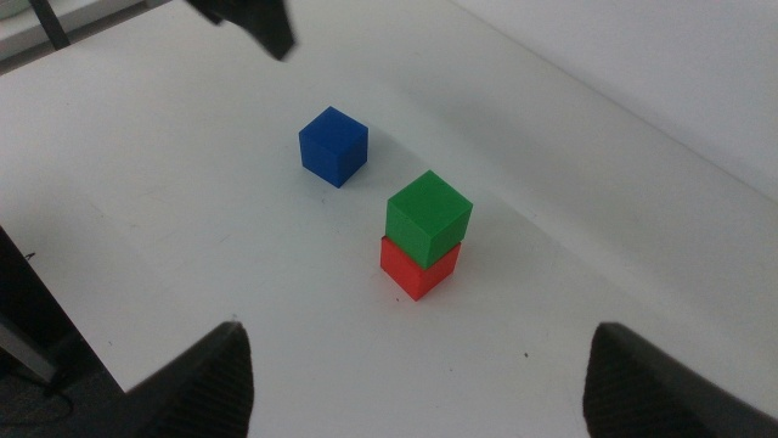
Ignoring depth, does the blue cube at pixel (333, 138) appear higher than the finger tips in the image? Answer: Yes.
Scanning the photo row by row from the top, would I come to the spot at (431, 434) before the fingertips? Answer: No.
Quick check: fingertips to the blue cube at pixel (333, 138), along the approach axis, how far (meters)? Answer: 0.431 m along the approach axis.
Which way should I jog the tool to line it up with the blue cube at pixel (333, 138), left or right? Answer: The answer is left.
